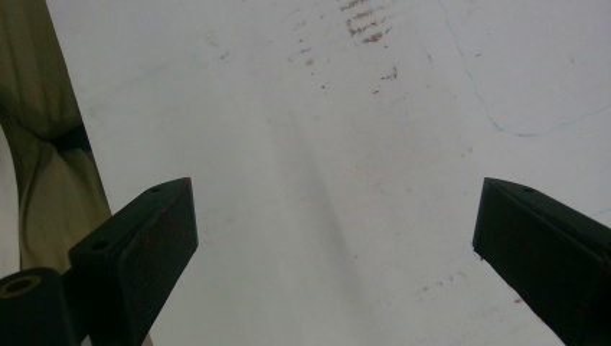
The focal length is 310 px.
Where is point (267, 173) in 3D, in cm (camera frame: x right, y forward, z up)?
(-2.9, 24.3, -0.1)

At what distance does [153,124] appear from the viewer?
24.6cm

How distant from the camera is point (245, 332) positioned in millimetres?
233

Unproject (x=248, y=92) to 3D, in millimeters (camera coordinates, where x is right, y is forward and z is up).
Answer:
(-45, 247, 63)

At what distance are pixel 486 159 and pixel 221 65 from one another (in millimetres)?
221

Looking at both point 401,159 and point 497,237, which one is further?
point 401,159

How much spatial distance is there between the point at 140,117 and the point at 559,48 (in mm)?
339

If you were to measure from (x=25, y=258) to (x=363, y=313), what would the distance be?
0.356 metres

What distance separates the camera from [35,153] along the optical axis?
0.371 m

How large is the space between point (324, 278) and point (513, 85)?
0.213m

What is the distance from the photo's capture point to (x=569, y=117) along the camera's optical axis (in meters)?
0.245

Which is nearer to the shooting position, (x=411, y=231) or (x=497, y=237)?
(x=497, y=237)

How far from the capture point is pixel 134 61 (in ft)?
0.820

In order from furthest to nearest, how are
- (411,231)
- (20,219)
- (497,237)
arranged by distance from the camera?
(20,219) → (411,231) → (497,237)

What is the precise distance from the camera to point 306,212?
0.789ft

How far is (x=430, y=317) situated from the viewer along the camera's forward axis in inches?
9.20

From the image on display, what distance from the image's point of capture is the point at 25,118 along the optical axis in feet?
1.259
